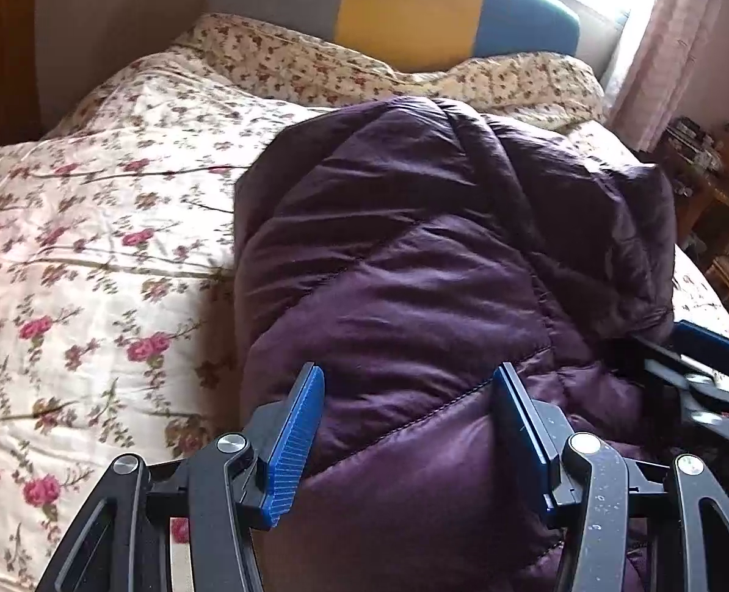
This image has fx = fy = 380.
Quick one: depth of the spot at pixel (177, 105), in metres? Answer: ~0.546 metres
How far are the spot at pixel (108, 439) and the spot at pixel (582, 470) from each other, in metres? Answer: ~0.229 metres
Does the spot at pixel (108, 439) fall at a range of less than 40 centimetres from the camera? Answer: Yes
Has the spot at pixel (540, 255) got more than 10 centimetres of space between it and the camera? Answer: Yes
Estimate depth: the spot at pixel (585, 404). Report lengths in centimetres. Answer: ~11.6 centimetres
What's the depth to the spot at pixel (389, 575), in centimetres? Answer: ~8.2 centimetres
